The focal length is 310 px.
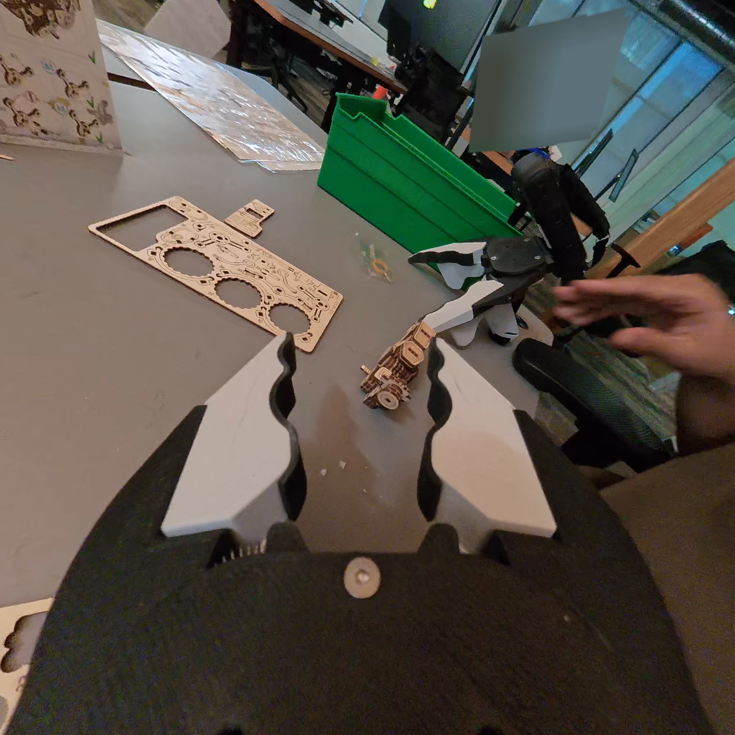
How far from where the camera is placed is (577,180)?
123.9 cm

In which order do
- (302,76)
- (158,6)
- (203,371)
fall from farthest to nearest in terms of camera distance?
(302,76) → (158,6) → (203,371)

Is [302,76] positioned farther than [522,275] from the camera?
Yes

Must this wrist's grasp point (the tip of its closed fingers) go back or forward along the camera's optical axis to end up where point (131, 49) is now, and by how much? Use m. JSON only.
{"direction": "forward", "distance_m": 0.247}

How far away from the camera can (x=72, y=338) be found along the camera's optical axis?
160 millimetres

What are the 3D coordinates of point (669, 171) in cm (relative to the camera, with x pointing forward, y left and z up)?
(452.5, -443.5, 287.3)

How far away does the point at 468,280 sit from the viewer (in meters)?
0.41

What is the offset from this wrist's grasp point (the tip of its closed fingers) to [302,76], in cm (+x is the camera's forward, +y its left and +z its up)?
(381.7, 83.5, 372.8)

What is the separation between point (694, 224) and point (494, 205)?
237.0 centimetres

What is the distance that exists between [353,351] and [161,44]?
0.60m

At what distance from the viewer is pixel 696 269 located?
168.6 centimetres

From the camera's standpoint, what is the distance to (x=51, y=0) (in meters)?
0.20

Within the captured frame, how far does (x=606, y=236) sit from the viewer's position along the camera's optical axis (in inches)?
55.36

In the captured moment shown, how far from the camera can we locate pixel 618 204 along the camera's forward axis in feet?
16.23

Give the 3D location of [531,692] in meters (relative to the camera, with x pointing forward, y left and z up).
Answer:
(0.039, -0.021, -0.042)

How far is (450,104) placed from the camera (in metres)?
2.66

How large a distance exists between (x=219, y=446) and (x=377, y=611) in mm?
53

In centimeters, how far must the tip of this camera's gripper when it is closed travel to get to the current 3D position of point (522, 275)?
22.3

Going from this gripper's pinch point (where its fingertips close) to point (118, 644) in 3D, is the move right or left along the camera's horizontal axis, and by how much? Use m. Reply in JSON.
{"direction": "left", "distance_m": 0.037}

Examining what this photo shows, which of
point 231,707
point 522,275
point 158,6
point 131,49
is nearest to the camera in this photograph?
point 231,707

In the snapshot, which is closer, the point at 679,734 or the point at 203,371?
the point at 679,734

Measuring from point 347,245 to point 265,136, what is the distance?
23.7 cm

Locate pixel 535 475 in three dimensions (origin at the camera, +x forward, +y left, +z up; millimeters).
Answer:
(71, -39, -25)

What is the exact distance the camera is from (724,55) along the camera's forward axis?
378.0 centimetres

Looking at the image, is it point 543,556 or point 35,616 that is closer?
point 543,556

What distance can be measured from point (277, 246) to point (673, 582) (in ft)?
1.24

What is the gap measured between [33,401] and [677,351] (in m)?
0.45
